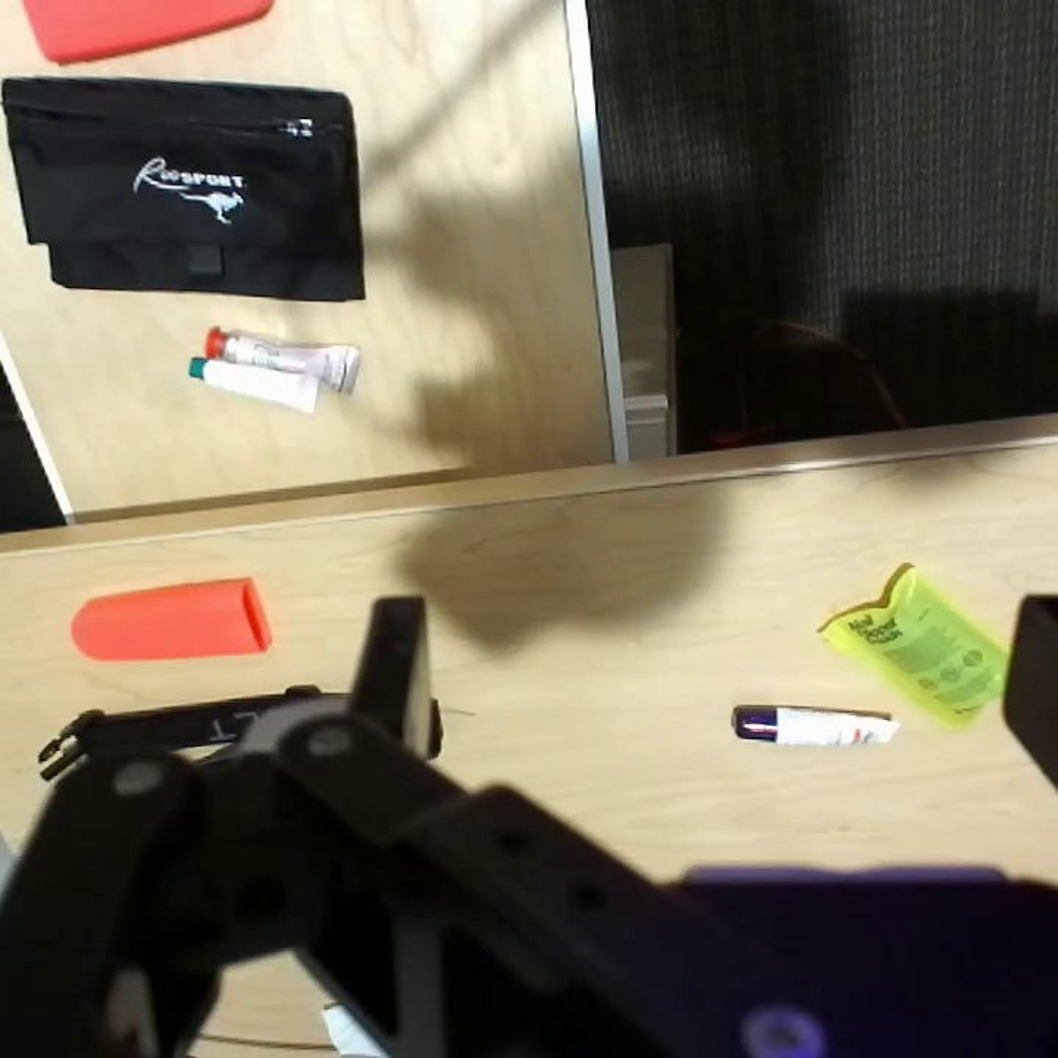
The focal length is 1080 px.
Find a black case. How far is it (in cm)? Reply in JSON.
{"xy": [187, 181], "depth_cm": 53.2}
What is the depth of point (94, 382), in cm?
61.0
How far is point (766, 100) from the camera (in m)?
1.146
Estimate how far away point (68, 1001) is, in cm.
8.0
